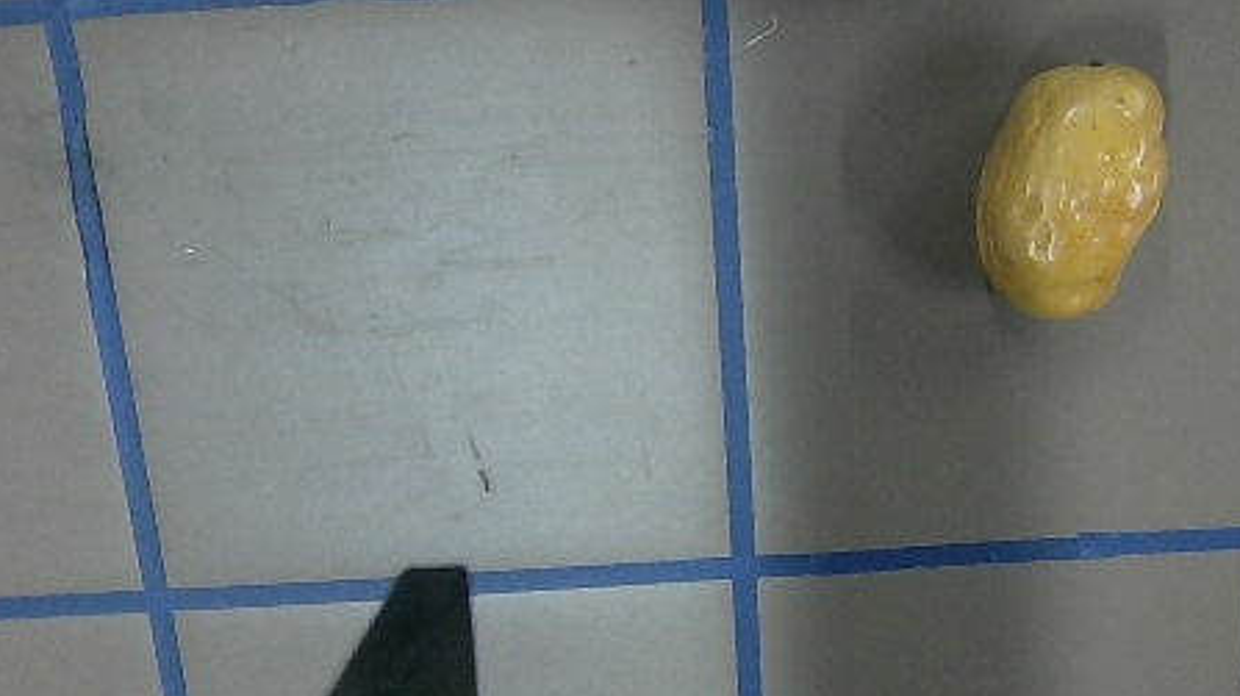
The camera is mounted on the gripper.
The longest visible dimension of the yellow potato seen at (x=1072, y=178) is 8.9 cm.
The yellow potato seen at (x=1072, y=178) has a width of 6.1 cm.
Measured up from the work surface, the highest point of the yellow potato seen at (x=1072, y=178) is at 4.8 cm.
